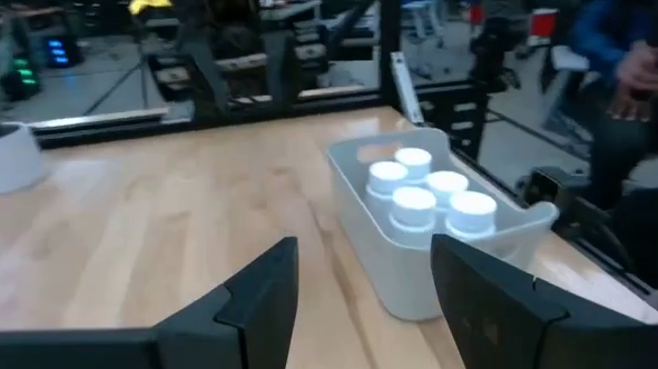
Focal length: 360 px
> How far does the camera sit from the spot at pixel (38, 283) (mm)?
The camera is 341 mm from the spot at pixel (38, 283).
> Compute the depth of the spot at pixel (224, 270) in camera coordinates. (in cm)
34.6 cm or so.
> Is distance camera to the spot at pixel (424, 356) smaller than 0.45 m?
Yes
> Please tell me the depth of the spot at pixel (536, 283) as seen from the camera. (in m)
0.071 m, roughly.
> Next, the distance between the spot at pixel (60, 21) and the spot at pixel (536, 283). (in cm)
approx 621.2 cm
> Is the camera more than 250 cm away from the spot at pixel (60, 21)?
Yes
